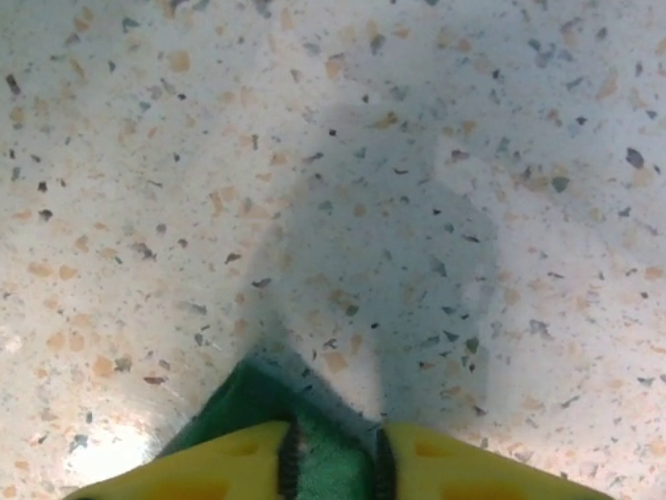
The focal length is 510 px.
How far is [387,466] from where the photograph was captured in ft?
0.261

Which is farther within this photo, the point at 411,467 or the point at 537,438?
the point at 537,438

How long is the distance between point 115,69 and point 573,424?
104 mm

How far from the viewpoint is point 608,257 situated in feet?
0.296

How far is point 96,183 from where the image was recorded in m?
0.091

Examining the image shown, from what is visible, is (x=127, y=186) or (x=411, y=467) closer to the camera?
(x=411, y=467)

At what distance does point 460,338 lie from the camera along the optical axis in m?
0.093

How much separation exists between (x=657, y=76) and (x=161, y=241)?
90mm

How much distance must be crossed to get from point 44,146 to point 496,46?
0.080 m

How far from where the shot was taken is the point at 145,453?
0.098 meters

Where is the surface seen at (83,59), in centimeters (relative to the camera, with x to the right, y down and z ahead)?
(-4.3, -3.3, 8.8)

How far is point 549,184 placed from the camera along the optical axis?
89mm

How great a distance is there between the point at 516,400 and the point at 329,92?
6.5cm

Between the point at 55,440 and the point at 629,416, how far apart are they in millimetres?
110

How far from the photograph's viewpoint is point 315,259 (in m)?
0.092

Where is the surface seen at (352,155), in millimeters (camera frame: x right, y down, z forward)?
(3, -16, 89)

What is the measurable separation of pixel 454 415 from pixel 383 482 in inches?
0.79

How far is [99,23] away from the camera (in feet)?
0.285

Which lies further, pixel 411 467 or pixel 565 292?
pixel 565 292

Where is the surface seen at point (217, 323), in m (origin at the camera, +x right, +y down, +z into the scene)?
(-0.021, 0.013, 0.094)

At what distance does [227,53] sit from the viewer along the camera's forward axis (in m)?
0.087
